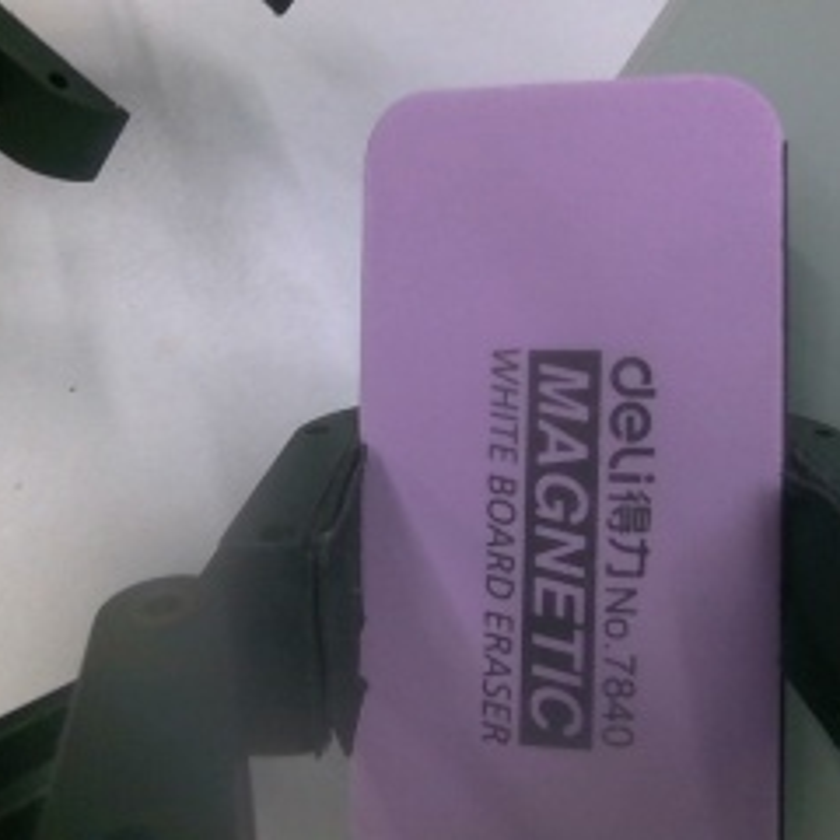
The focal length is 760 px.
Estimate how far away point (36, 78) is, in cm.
12.9
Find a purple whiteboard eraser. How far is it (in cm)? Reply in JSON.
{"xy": [572, 386], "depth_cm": 8.3}
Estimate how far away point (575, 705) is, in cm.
8.2
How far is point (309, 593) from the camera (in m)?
0.07
